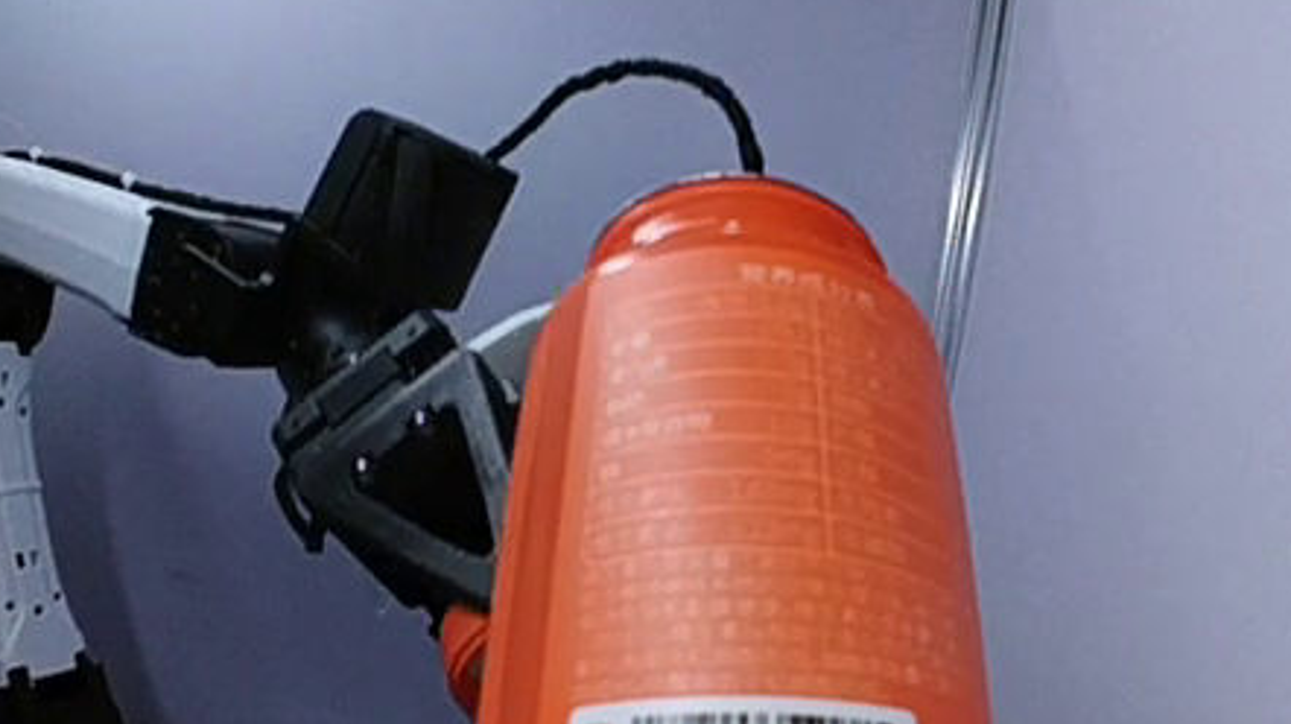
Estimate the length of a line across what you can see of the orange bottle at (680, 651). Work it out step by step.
Real size: about 4.5 cm
Opposite edges: (486, 651), (979, 651)
Size in pixels = 979 - 486 = 493 px
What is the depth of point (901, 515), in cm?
8.7
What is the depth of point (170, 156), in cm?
63.6
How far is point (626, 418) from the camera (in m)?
0.090
